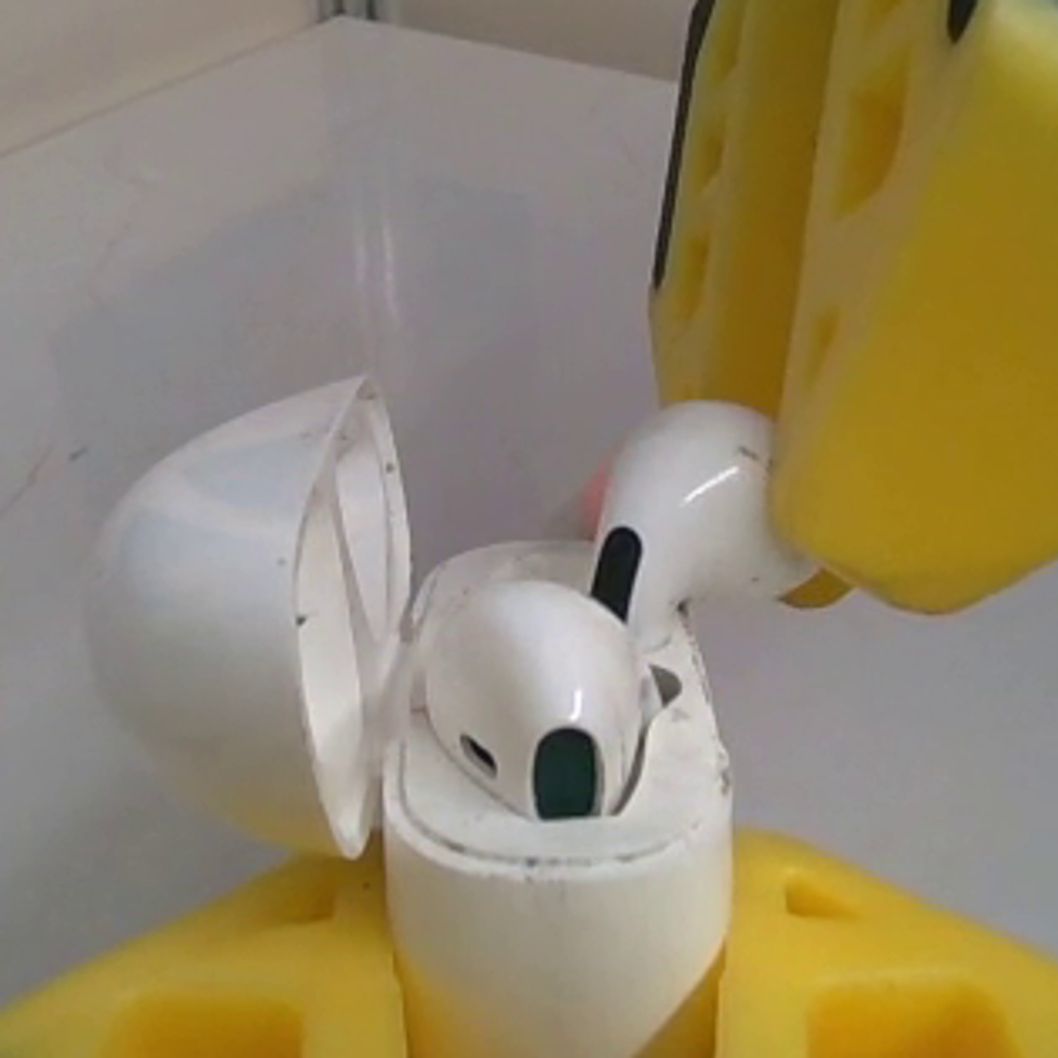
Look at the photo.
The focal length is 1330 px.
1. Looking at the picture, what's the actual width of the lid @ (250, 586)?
around 1.9 centimetres
